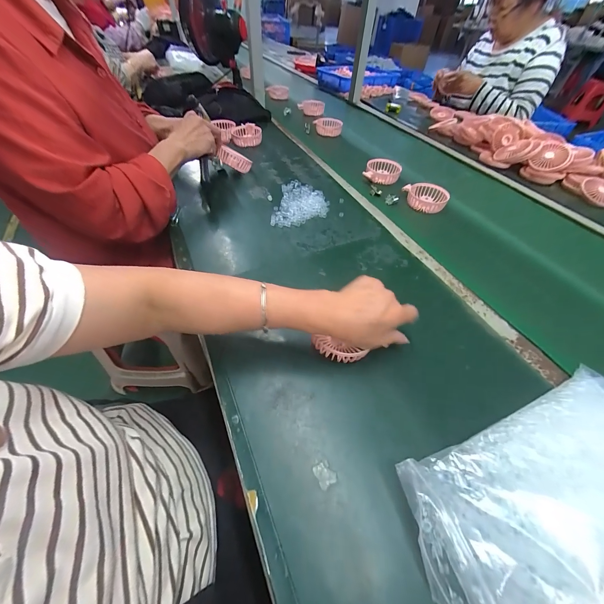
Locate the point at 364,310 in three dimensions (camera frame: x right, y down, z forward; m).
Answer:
(0.070, 0.010, 0.291)

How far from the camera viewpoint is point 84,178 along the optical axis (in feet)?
1.238

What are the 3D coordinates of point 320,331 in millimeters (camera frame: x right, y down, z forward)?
(20, 33, 294)

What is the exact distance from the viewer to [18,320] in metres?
0.176

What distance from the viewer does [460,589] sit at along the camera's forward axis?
8.78 inches

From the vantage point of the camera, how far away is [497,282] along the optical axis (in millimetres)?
607

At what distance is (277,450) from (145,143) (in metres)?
0.605

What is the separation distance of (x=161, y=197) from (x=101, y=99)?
0.617ft

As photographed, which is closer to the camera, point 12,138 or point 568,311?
point 12,138

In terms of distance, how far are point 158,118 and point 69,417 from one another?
72.6 centimetres

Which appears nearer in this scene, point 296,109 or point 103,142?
point 103,142

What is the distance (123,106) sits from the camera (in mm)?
512

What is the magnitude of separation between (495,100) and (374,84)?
614 mm

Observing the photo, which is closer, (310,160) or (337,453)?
(337,453)

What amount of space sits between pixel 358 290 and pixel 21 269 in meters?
0.290

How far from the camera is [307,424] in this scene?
30.6 cm

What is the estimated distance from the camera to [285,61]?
1952 mm

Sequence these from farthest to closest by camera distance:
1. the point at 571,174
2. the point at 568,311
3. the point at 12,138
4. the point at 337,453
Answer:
the point at 571,174
the point at 568,311
the point at 12,138
the point at 337,453

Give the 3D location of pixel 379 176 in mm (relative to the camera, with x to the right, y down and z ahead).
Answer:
(209, -336, 699)

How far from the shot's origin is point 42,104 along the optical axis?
34.8cm

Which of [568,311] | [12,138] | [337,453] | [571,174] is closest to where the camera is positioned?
[337,453]

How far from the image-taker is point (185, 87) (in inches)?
40.01

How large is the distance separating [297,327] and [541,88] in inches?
60.30
